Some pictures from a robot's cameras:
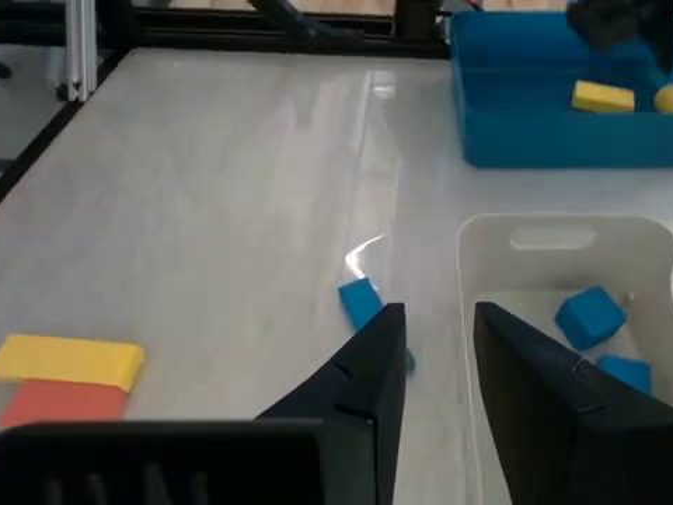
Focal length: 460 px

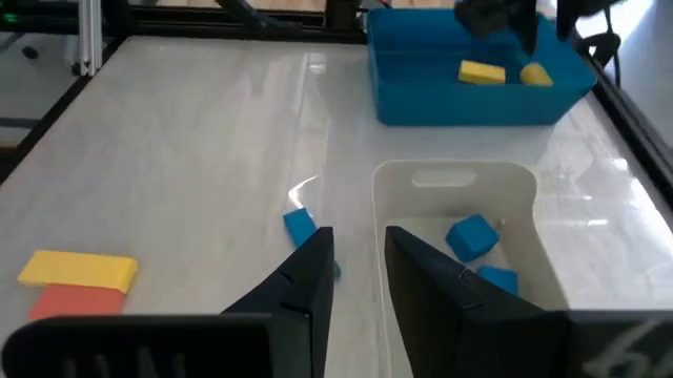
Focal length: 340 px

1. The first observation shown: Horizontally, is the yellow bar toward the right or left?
left
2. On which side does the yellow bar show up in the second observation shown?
left
